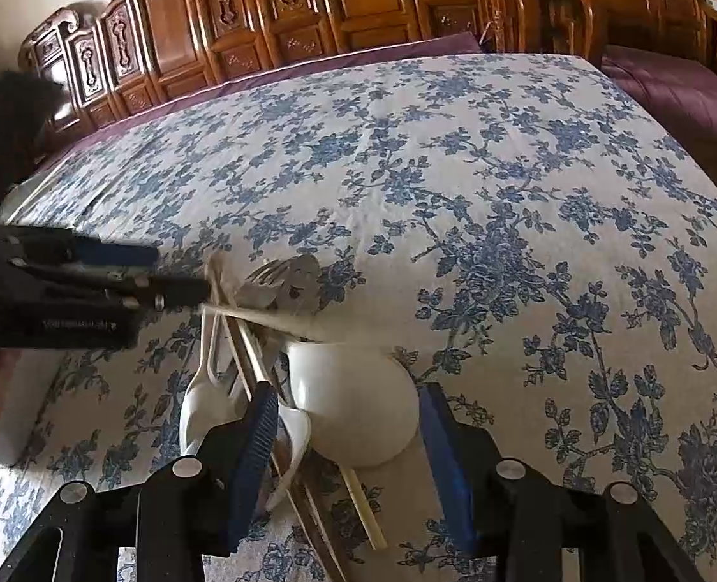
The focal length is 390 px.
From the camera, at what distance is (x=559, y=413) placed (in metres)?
0.155

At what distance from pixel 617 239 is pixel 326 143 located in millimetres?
277

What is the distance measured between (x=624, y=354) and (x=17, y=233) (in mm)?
326

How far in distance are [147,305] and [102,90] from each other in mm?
1648

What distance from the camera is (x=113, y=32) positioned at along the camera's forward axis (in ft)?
3.488

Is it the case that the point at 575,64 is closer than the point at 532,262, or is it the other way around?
the point at 532,262

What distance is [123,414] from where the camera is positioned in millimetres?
201

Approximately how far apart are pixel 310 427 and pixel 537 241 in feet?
0.569

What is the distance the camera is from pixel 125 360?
23.0cm

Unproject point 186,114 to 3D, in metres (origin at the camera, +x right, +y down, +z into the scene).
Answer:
(-0.295, -0.308, 0.585)

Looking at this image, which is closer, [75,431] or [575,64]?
[75,431]

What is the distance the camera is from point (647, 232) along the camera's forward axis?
21.2cm

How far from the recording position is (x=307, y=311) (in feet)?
0.731

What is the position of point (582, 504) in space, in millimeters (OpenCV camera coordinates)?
(50, 47, 67)

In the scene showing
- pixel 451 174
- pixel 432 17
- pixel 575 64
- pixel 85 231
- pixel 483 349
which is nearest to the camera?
pixel 483 349

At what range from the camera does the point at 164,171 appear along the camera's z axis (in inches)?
16.82

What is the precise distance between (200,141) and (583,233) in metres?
0.457

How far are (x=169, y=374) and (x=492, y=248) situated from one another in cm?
21.1

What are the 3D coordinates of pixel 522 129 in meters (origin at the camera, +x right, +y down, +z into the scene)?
(0.154, -0.152, 0.323)

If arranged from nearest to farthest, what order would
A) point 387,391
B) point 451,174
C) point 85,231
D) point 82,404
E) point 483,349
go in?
point 387,391 → point 483,349 → point 82,404 → point 451,174 → point 85,231

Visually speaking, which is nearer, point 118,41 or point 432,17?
point 432,17

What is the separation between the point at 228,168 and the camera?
38.2 cm

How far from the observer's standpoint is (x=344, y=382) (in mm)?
164
